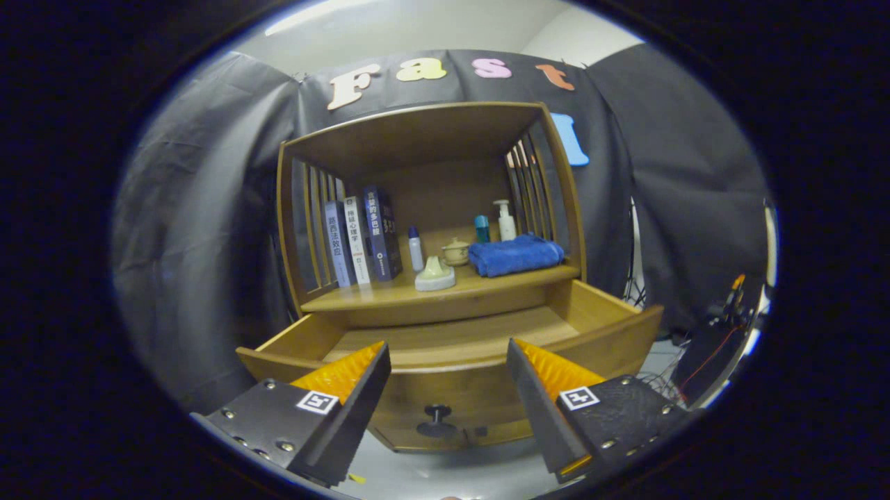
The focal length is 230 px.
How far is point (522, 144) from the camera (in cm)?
48.6
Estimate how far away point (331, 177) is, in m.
0.556
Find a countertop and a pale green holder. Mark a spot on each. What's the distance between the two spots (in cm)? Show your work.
Countertop: at (389, 295), depth ≈ 39.4 cm
Pale green holder: at (435, 276), depth ≈ 39.6 cm
Gap in the image plane ≈ 9.2 cm
Depth gap = 39.6 - 39.4 = 0.2 cm
Distance = √(gap in the image plane² + depth gap²) = √(9.2² + 0.2²) = 9.2 cm
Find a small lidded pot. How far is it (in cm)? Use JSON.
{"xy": [456, 251], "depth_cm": 59.8}
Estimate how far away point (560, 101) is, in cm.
67.9
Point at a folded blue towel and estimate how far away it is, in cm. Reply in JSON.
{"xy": [516, 254], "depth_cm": 41.9}
